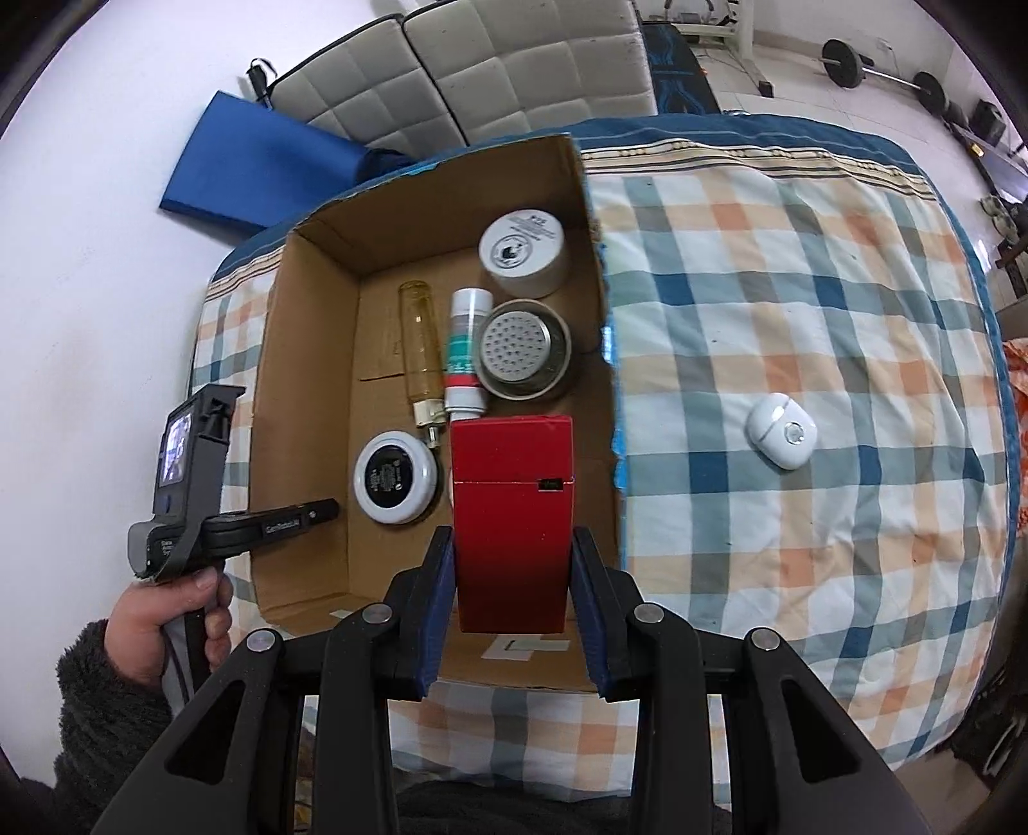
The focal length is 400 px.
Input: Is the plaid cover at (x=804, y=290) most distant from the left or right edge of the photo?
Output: left
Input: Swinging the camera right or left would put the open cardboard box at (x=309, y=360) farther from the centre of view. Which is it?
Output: right
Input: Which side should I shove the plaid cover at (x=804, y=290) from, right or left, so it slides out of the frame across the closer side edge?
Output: left
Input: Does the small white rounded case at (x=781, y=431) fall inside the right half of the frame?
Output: yes
